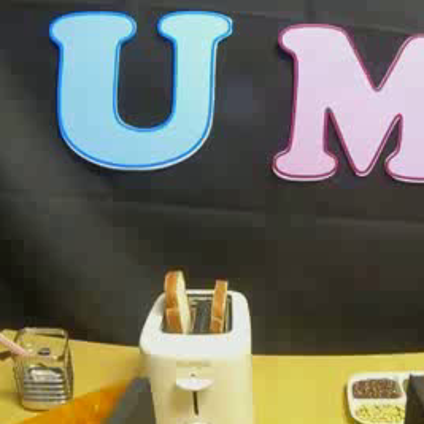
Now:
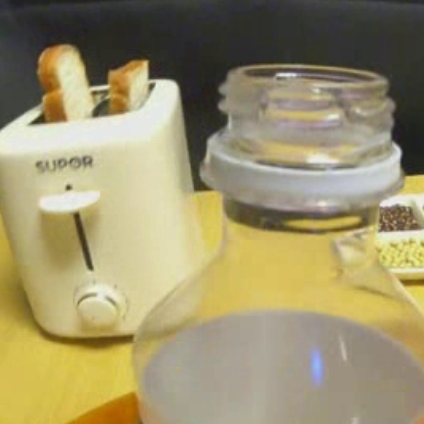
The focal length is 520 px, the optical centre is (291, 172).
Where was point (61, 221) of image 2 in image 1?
[185, 391]
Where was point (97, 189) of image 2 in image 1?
[210, 378]
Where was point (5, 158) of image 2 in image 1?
[155, 355]
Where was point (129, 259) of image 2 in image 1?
[223, 414]
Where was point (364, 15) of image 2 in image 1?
[380, 229]
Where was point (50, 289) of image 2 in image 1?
[169, 423]
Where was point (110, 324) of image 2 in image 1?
out of view
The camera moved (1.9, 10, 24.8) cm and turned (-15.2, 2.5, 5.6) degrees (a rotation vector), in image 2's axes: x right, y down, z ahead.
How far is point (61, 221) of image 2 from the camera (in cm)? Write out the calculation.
Same point in image 1: (185, 391)
Lens distortion: too large to triangulate
Depth by eye: about 27.5 cm
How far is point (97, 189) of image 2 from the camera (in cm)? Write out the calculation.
Same point in image 1: (210, 378)
Lens distortion: too large to triangulate
Depth by eye: about 27.5 cm
